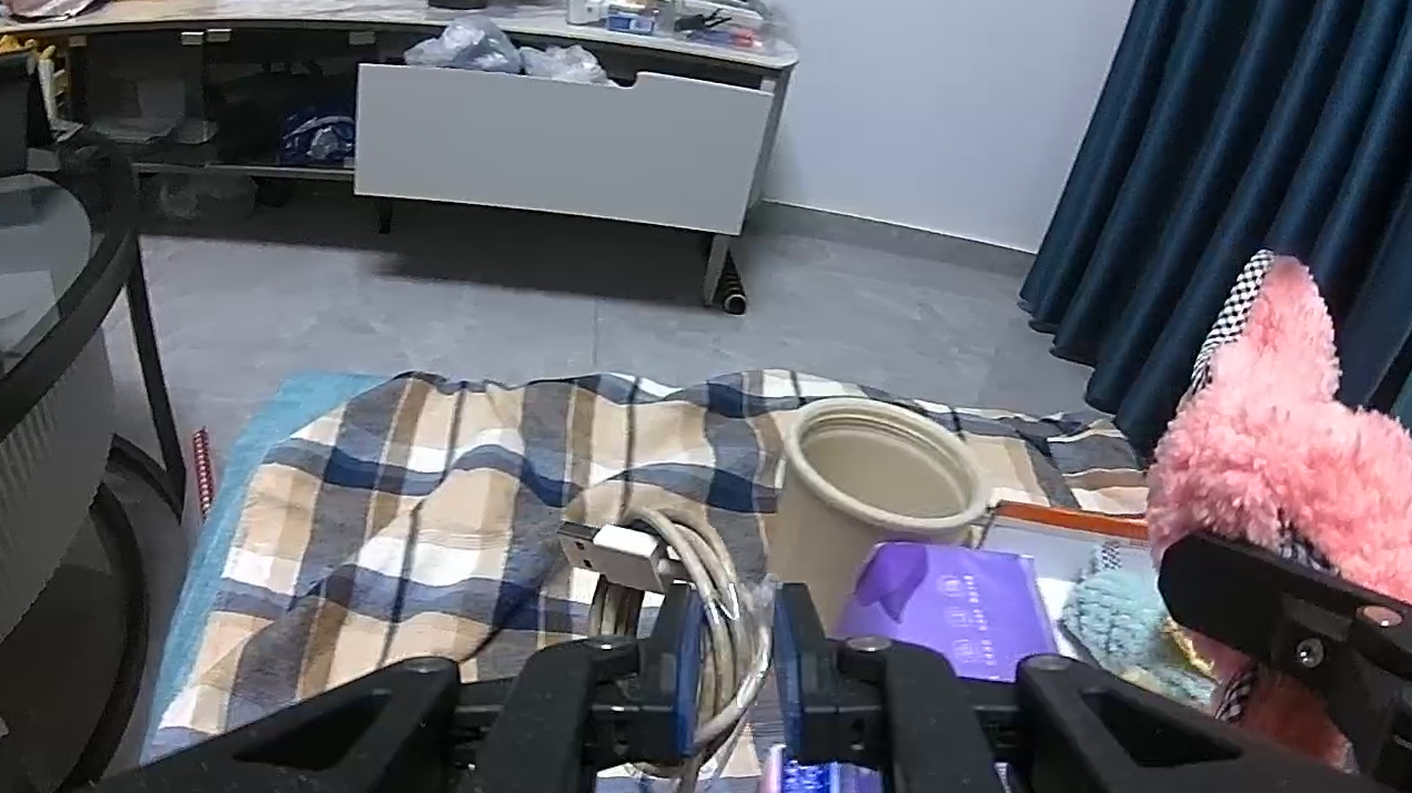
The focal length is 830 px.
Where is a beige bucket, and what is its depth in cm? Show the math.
Position in the image: (871, 471)
Edge pixels: (768, 555), (945, 430)
Size in pixels = √((945 - 768)² + (555 - 430)²) = 217 px
True size ≈ 9.9 cm
Depth = focal length × true size / size in pixels = 830 × 9.9 / 217 = 37.9 cm
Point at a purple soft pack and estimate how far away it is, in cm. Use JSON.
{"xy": [970, 607], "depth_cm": 28.7}
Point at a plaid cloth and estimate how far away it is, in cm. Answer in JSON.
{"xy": [396, 531], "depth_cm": 36.4}
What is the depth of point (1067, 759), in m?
0.076
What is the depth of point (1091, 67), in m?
1.611
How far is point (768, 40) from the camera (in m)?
1.359
